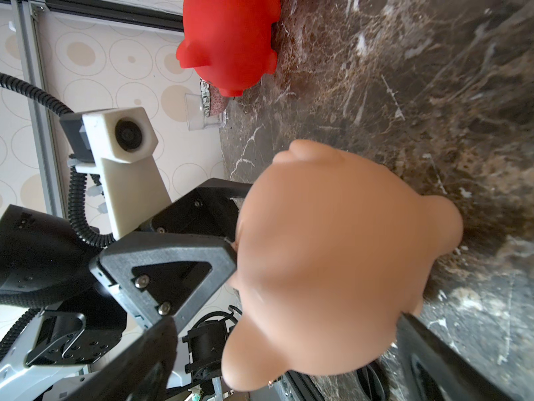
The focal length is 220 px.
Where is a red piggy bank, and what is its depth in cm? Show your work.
Location: (226, 49)
Opposite edges: (178, 48), (271, 48)
Size in pixels = 271 - 178 = 93 px
Physical size: about 11.3 cm
Depth = focal length * physical size / size in pixels = 220 * 11.3 / 93 = 26.7 cm
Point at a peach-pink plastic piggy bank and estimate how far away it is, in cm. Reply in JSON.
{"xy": [341, 238], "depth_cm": 8.8}
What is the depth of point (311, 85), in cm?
22.3
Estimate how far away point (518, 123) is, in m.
0.093
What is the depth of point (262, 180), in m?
0.110
